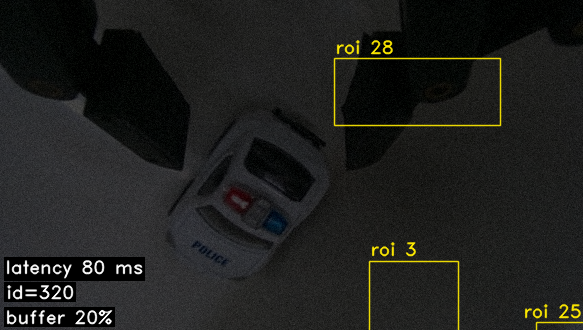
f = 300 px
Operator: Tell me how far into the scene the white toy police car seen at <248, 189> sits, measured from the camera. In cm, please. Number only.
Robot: 8.9
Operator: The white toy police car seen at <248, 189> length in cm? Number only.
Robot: 6.5
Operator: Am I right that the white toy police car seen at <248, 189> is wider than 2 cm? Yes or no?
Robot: yes
